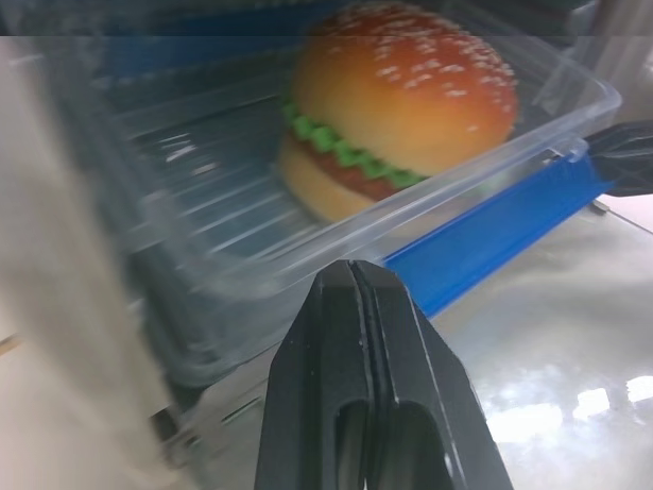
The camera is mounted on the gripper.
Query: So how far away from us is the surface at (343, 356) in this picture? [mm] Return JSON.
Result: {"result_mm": 63}
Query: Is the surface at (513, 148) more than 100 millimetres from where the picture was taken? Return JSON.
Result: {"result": true}
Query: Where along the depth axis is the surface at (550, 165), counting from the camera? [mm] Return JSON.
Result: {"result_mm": 186}
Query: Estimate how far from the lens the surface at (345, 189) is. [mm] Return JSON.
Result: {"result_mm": 189}
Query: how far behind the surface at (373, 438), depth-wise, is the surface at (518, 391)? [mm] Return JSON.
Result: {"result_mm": 121}
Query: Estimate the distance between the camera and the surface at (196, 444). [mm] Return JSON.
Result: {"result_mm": 139}
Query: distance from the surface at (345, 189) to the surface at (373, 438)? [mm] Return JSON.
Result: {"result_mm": 138}
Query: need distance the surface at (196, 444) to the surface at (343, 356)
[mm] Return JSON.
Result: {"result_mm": 102}
